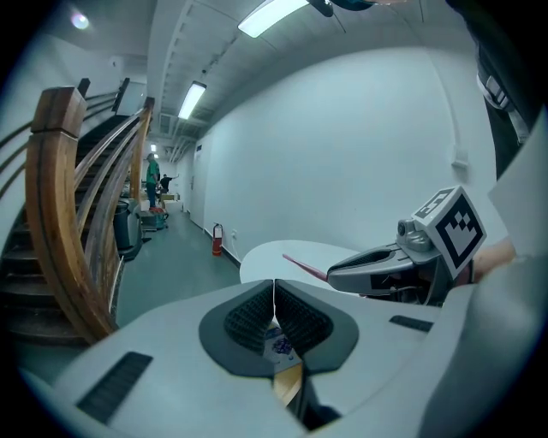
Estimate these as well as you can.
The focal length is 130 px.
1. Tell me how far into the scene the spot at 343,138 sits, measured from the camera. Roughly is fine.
68cm
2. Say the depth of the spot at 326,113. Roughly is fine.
74cm
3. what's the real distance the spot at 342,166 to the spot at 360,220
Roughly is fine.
34cm
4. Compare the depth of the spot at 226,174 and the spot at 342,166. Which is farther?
the spot at 226,174
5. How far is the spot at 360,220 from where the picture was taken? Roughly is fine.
65cm
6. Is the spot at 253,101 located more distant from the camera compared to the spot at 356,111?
yes
